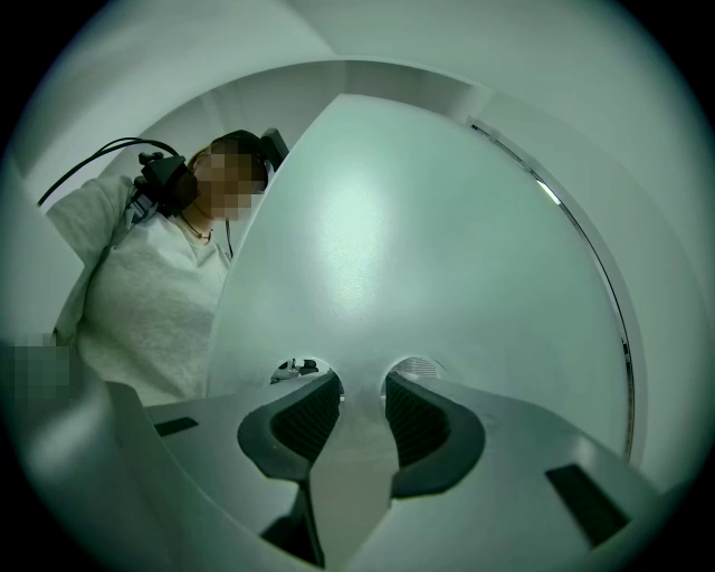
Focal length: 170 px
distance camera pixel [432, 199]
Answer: 4.8 inches.
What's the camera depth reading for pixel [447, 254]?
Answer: 4.6 inches.
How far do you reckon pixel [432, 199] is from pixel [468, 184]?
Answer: 1.8 inches.
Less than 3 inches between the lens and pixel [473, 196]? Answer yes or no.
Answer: No.
